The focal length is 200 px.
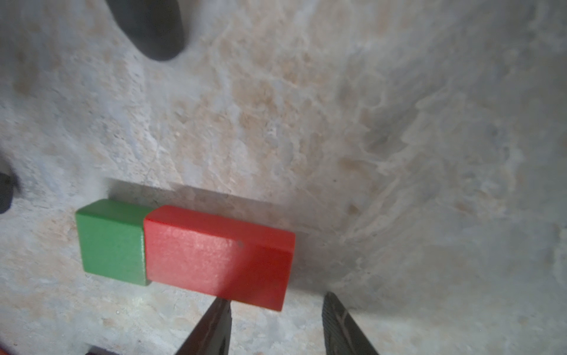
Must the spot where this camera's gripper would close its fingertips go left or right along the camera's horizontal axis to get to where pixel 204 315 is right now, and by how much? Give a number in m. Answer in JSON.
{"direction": "left", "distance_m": 0.029}

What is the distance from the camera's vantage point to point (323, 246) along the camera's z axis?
9.1 cm

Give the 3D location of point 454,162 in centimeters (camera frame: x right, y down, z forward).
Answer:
(6.8, -0.8, 7.5)

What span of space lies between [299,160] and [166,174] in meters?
0.062

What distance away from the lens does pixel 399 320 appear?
0.096 m

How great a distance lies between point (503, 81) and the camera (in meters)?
0.067

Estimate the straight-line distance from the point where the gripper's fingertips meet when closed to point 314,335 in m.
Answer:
0.032

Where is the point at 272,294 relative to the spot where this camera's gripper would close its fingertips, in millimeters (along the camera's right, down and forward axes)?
(-2, -9, -13)

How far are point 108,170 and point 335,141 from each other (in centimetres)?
10.6

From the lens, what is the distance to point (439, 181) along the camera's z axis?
0.255 ft

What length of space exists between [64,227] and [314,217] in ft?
0.441

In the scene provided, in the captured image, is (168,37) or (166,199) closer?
(168,37)

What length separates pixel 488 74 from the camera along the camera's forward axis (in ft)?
0.218

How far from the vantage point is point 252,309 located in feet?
0.348

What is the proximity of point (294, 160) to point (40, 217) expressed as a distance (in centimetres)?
14.2

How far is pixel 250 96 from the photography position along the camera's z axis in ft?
0.255

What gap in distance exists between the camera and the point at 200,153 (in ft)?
0.286

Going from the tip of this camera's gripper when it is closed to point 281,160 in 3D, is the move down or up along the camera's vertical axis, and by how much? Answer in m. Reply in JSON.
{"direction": "up", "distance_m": 0.061}

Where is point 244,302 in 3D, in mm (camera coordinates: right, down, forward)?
(-14, 47, 85)

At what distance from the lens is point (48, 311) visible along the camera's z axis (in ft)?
0.427

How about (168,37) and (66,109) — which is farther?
(66,109)

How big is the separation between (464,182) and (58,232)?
0.198m

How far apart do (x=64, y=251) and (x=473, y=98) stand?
0.205m

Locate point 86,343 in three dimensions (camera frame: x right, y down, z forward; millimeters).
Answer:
(-128, 99, 134)

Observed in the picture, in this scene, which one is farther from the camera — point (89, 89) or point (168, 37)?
point (89, 89)
